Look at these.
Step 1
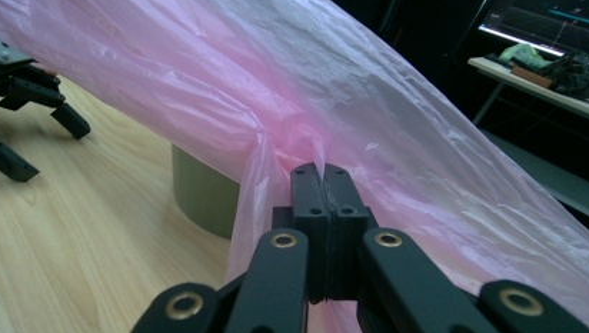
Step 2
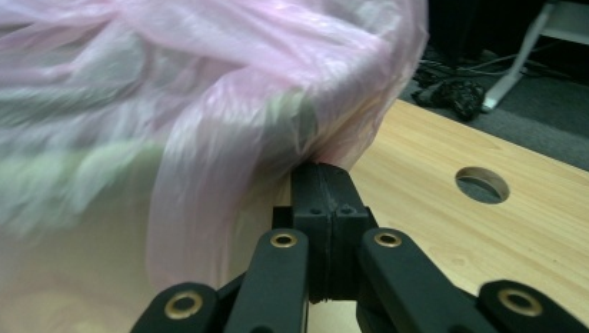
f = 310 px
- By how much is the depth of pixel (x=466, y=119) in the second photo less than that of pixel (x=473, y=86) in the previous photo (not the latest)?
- 0.29 m
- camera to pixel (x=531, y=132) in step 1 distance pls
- 1.71 m
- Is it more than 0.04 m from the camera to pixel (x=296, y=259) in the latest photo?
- yes
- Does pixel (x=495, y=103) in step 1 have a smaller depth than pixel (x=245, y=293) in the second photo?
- no
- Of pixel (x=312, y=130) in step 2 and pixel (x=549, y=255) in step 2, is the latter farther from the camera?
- yes
